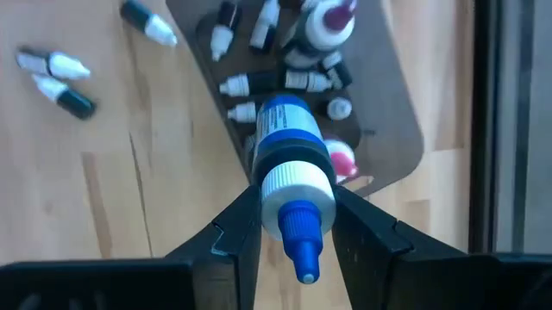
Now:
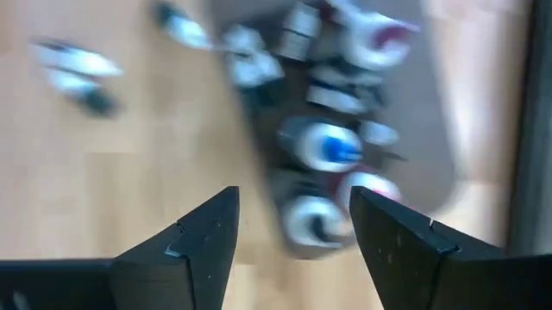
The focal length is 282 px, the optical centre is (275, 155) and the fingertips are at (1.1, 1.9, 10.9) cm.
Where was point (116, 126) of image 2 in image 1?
[97, 125]
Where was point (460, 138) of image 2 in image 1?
[423, 105]
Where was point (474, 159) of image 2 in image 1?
[439, 127]
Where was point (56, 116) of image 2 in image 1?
[42, 120]
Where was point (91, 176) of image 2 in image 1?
[80, 175]
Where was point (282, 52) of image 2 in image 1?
[251, 42]
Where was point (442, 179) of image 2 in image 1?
[411, 151]
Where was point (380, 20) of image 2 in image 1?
[336, 1]
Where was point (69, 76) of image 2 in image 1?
[49, 81]
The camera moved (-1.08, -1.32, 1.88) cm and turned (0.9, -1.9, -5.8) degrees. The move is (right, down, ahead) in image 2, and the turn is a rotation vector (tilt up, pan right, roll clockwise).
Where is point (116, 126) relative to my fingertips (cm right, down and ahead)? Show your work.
Match in image 1: (97, 125)
Lens distortion: small
Without the rotation = (97, 125) rotated by (-0.9, 1.9, 5.8) degrees = (114, 113)
Parallax in y = 113 - 126 = -13 px
Pixels from centre = 113 - 155 = -42 px
Depth = (focal length * move down - pixels from centre * move ahead) / parallax = (282 * (-1.32) - (-42) * 1.88) / (-13) = (-372.24 - (-78.96)) / (-13) = -293.28 / (-13) = 22.6 cm
Right of the camera = (x - centre x) * depth / focal length = (116 - 275) * 22.6 / 282 = -12.7 cm
Down from the camera = (y - centre y) * depth / focal length = (126 - 155) * 22.6 / 282 = -2.3 cm
From the fingertips = (right, down, depth) - fingertips = (-12.7, -2.3, 22.6) - (1.1, 1.9, 10.9) = (-13.8, -4.2, 11.7) cm
Between the fingers? no
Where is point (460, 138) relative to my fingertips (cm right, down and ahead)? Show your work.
Match in image 1: (423, 105)
Lens distortion: small
Without the rotation = (423, 105) rotated by (-0.9, 1.9, 5.8) degrees = (439, 125)
Parallax in x = 439 - 460 = -21 px
Pixels from centre = 439 - 275 = 164 px
Depth = (focal length * move right - pixels from centre * move ahead) / parallax = (282 * (-1.08) - 164 * 1.88) / (-21) = (-304.56 - 308.32) / (-21) = -612.88 / (-21) = 29.2 cm
Right of the camera ~ 19.4 cm
Down from the camera ~ -1.8 cm
From the fingertips = (right, down, depth) - fingertips = (19.4, -1.8, 29.2) - (1.1, 1.9, 10.9) = (18.3, -3.7, 18.3) cm
Between the fingers? no
